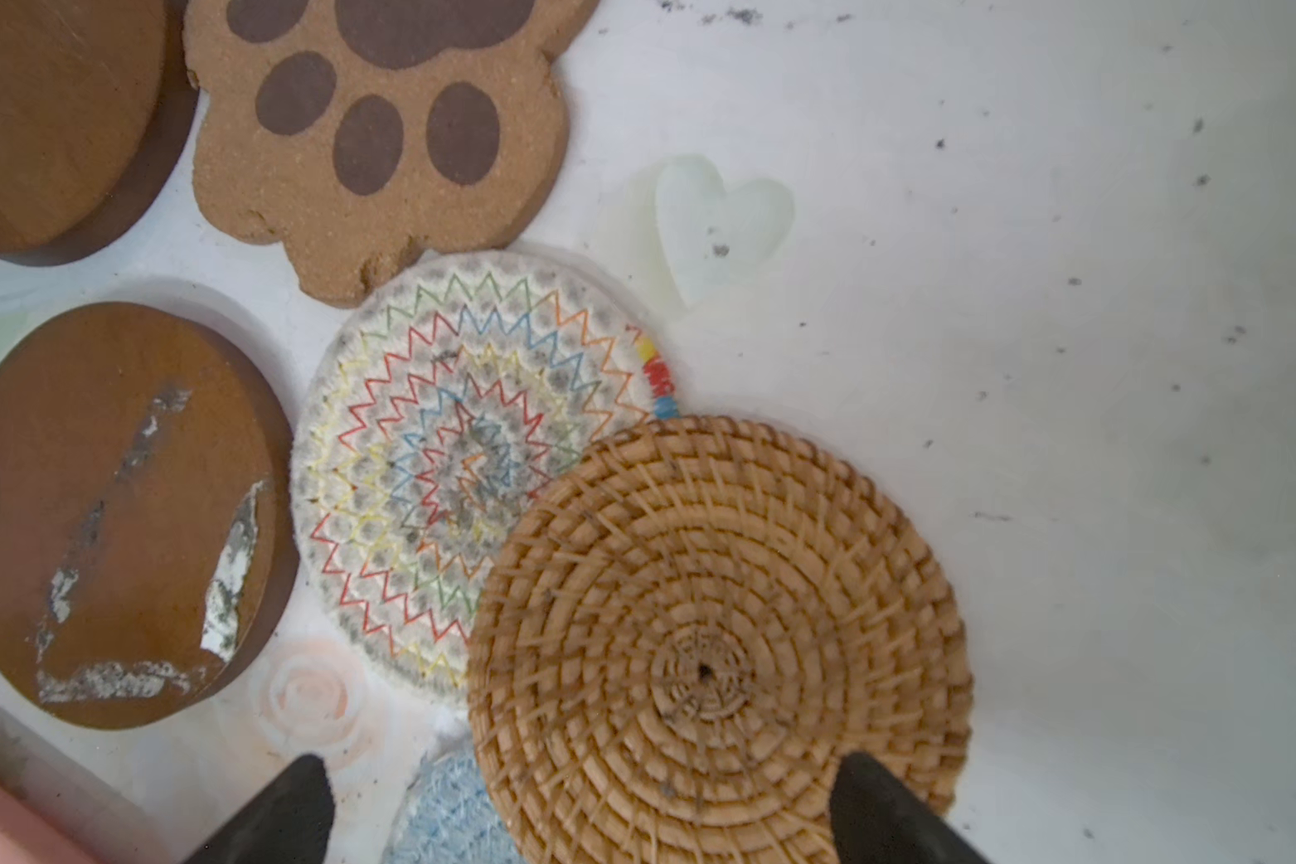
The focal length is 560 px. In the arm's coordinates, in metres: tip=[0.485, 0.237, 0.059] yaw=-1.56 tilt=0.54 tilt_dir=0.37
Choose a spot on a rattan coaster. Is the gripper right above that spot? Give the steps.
Rattan coaster: pixel (715, 672)
Spot straight below the gripper: (602, 715)
Offset right in the image ~ 0.024 m
Offset up in the image ~ 0.009 m
Image right, in the arm's axes = (cos(yaw), sin(yaw)) = (cos(-1.56), sin(-1.56)) = (0.011, -1.000)
Image up, in the arm's axes = (-sin(yaw), cos(yaw)) = (1.000, 0.011)
Move = offset right * image right + offset up * image up = 0.024 * (0.011, -1.000) + 0.009 * (1.000, 0.011) = (0.009, -0.024) m
New position = tip + move = (0.485, 0.237) + (0.009, -0.024) = (0.494, 0.213) m
Length of the move = sqrt(0.009**2 + (-0.024)**2) = 0.026 m
Lined up (within 0.02 m)? 0.026 >= 0.02, so no
